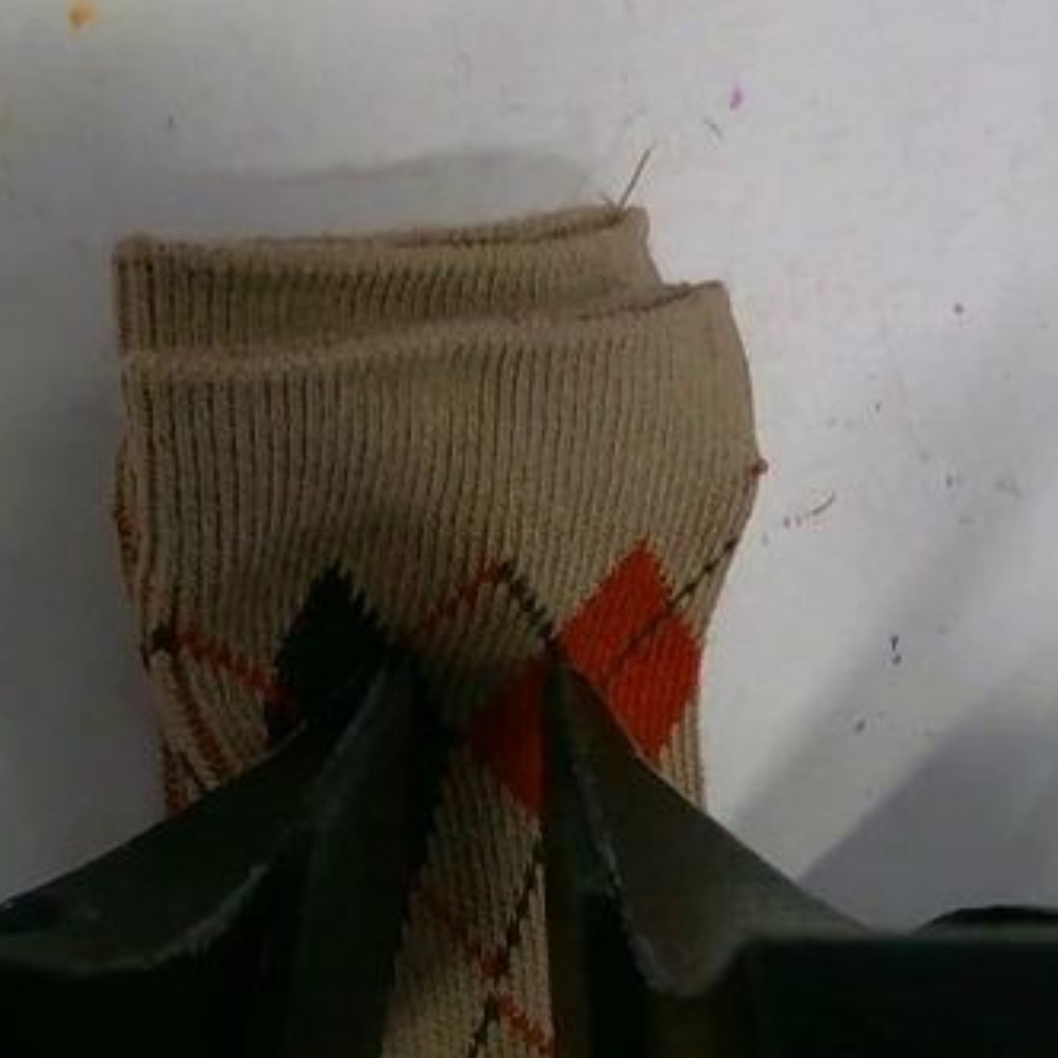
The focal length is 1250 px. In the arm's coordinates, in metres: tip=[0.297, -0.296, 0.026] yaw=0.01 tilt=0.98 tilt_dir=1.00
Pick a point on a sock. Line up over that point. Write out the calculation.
Sock: at (485, 492)
Going straight down, the gripper lands at: (471, 688)
Gap right in the image ≈ -0.003 m
Gap up in the image ≈ 0.024 m
Image right, in the arm's axes = (cos(yaw), sin(yaw)) = (cos(0.01), sin(0.01)) = (1.000, 0.010)
Image up, in the arm's axes = (-sin(yaw), cos(yaw)) = (-0.010, 1.000)
Move = gap right * image right + gap up * image up = -0.003 * (1.000, 0.010) + 0.024 * (-0.010, 1.000) = (-0.003, 0.024) m
New position = tip + move = (0.297, -0.296) + (-0.003, 0.024) = (0.294, -0.272) m
Distance to move = sqrt((-0.003)^2 + 0.024^2) = 0.024 m
Lined up before the move (within 0.02 m)? 0.024 >= 0.02, so no
